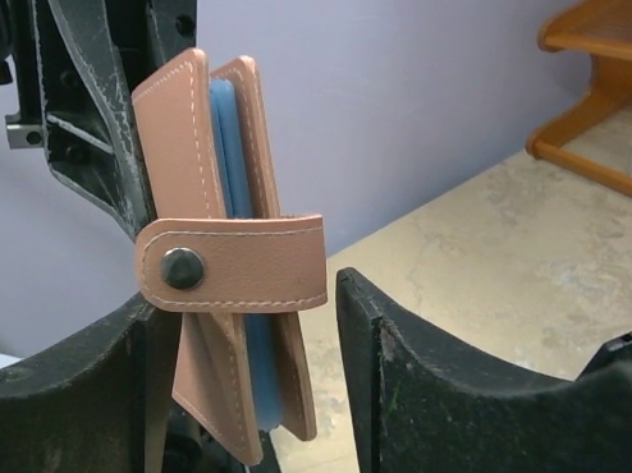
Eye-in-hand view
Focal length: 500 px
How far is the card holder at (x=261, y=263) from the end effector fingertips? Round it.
4 centimetres

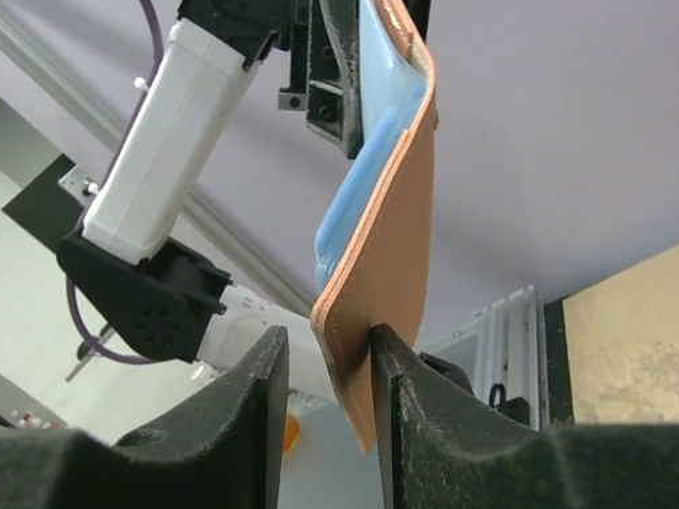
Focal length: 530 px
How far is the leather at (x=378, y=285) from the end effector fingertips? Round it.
2 centimetres

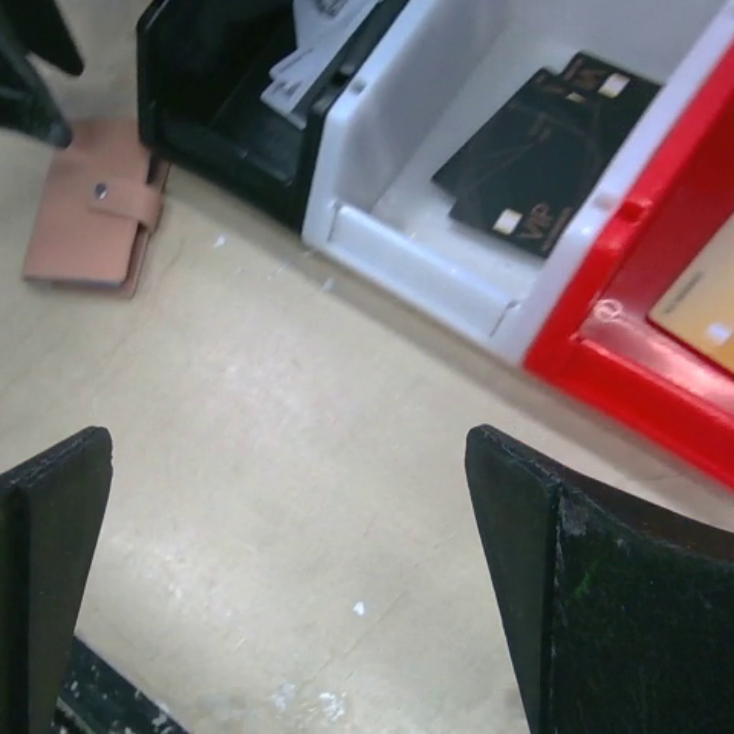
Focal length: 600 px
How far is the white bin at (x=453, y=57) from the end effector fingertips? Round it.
24 centimetres

